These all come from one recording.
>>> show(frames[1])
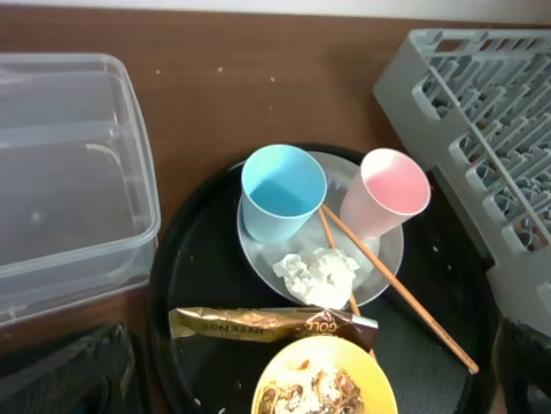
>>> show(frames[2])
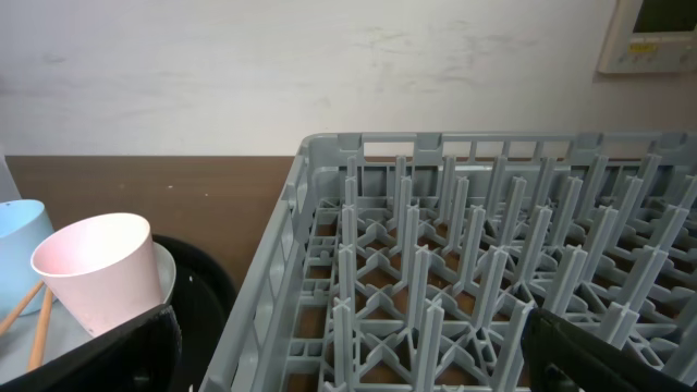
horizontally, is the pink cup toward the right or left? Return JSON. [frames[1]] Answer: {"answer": "right"}
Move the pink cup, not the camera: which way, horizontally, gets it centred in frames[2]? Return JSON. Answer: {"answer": "right"}
